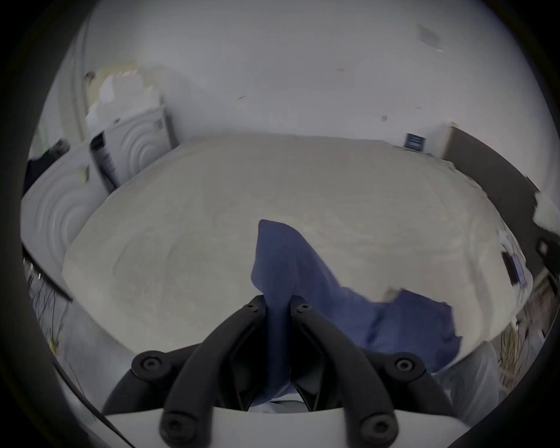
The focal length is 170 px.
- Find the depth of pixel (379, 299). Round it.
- I'd estimate 25 cm.
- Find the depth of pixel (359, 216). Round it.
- I'd estimate 41 cm.
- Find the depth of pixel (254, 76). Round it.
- I'd estimate 81 cm.
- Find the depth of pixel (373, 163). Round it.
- I'd estimate 65 cm.
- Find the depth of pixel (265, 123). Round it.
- I'd estimate 103 cm.
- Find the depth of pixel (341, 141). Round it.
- I'd estimate 89 cm.
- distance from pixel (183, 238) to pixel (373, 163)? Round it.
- Roughly 78 cm.
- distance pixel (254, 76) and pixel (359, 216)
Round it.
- Straight line: 108 cm.
